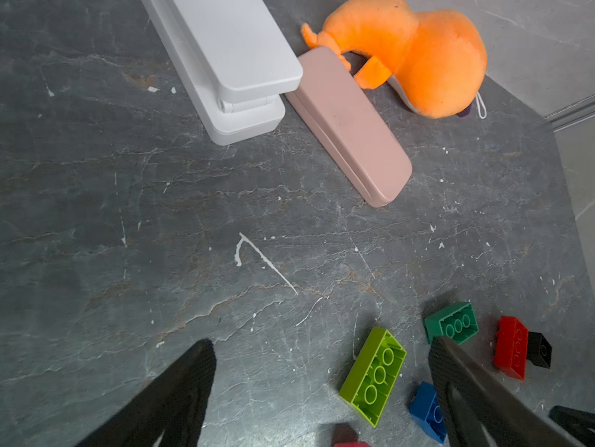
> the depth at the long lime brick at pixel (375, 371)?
~8.4 inches
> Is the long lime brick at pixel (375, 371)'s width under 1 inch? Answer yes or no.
no
